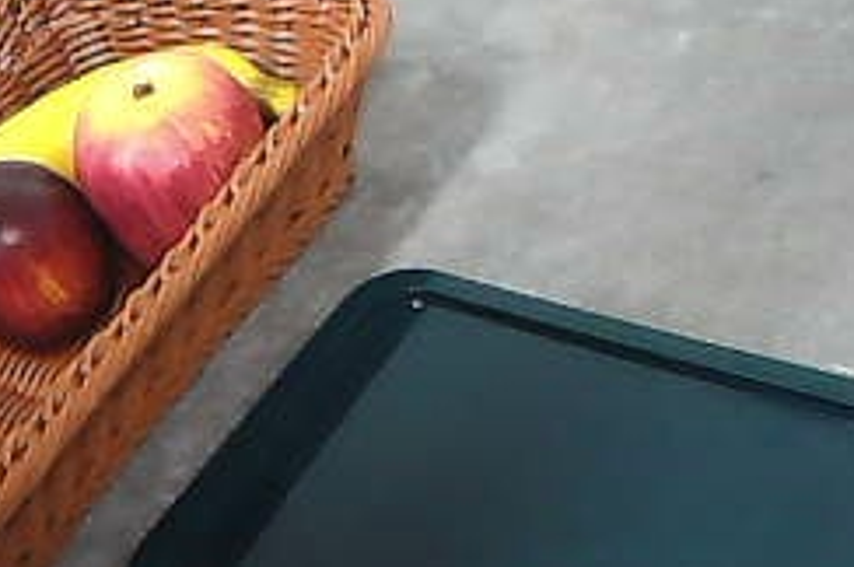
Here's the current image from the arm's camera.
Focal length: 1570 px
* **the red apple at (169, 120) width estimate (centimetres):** 6.5
